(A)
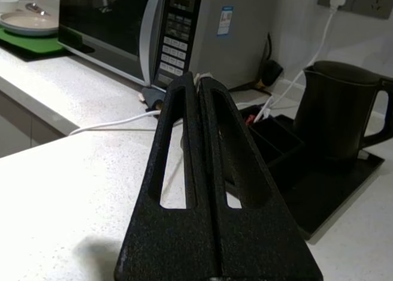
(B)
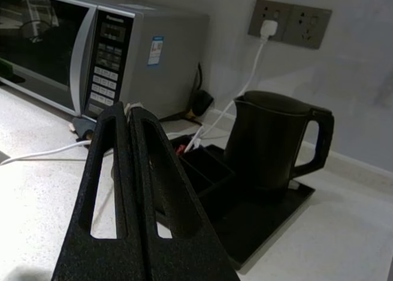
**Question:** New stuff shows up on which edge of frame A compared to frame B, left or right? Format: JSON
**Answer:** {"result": "left"}

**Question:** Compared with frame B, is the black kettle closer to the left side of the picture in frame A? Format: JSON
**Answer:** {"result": "no"}

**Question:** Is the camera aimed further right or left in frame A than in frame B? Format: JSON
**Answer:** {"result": "left"}

